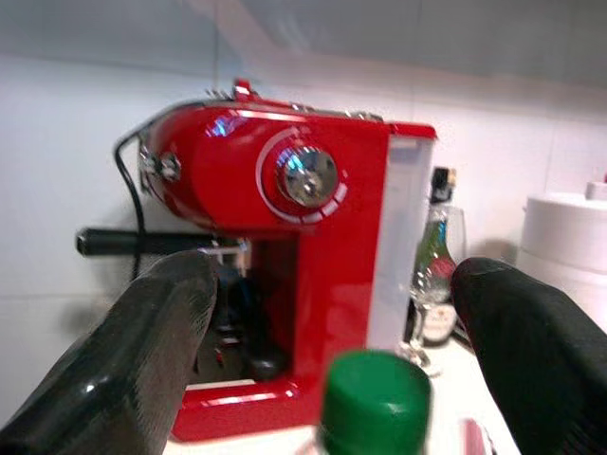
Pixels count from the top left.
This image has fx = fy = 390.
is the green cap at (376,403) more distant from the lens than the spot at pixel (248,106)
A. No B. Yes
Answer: A.
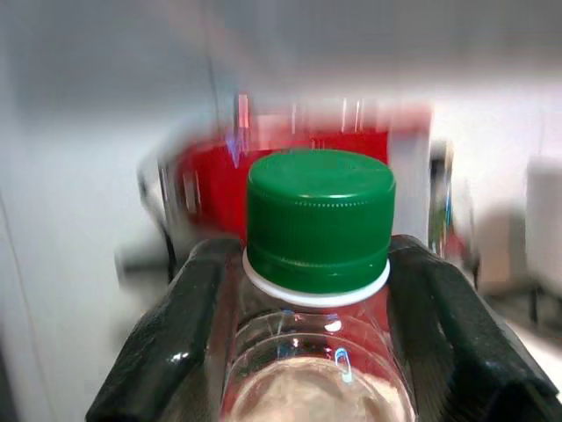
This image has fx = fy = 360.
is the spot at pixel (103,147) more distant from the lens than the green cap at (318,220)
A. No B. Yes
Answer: B.
